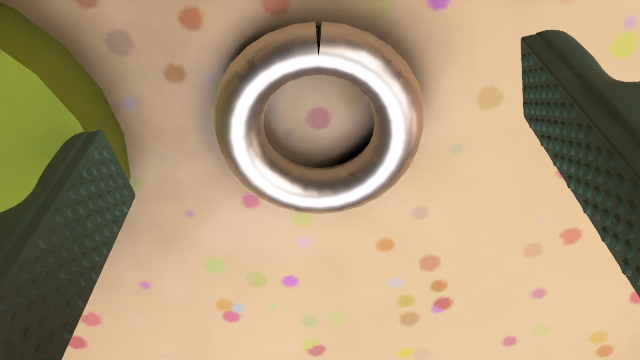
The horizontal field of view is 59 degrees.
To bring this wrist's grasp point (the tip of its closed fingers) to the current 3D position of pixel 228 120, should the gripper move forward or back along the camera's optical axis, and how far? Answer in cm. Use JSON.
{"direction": "forward", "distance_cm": 2.9}

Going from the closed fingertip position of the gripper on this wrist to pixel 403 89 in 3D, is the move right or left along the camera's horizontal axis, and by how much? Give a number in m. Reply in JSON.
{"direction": "right", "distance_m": 0.027}

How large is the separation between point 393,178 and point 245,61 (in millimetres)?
61

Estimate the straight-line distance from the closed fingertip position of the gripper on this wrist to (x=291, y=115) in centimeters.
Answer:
4.7

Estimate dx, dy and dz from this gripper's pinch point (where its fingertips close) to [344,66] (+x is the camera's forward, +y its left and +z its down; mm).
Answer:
(19, -9, -18)

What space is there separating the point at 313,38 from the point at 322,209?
0.06m

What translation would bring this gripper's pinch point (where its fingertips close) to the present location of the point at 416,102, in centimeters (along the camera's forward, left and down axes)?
(2.9, -3.2, -0.9)

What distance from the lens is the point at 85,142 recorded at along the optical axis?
141 mm

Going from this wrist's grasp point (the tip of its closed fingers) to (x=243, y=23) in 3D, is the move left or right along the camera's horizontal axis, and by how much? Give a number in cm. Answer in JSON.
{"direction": "left", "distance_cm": 2.1}

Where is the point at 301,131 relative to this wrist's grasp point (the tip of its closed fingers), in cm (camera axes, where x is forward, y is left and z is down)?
(4.9, 0.4, -0.2)

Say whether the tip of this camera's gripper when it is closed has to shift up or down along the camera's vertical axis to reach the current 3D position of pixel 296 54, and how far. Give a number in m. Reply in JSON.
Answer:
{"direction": "up", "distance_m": 0.021}

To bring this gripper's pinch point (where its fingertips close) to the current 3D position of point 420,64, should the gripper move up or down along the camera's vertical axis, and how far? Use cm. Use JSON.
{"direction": "up", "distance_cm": 2.2}

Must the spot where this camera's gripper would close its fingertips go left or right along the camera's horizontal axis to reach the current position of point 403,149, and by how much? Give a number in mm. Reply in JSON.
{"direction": "right", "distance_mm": 29}

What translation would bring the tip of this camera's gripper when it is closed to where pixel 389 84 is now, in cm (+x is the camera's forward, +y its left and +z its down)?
(2.3, -2.3, -1.4)

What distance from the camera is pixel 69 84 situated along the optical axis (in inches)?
6.73

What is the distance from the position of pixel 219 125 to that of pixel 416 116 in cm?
6.1

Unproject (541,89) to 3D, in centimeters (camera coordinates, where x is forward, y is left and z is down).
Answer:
(12.2, -4.7, -1.9)

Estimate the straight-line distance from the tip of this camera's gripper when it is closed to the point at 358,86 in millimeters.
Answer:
32

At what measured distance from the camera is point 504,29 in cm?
17.5

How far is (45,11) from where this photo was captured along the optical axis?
171 mm
